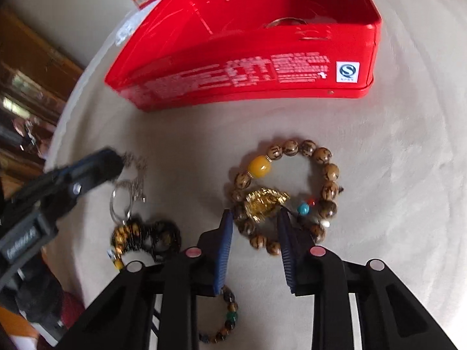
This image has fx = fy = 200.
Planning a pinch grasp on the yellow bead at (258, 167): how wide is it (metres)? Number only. 0.015
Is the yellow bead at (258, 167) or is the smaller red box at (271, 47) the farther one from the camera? yellow bead
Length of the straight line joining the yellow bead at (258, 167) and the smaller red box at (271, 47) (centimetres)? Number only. 7.7
